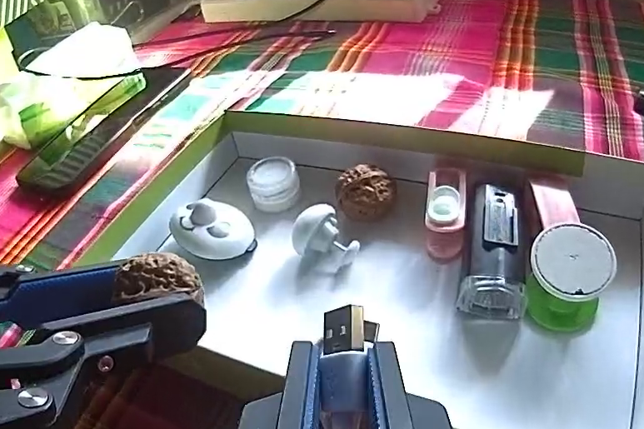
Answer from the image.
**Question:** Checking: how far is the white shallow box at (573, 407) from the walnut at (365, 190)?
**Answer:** approx. 13.4 centimeters

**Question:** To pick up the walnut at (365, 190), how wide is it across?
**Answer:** approx. 2.9 centimeters

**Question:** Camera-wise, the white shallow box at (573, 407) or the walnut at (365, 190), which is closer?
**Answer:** the white shallow box

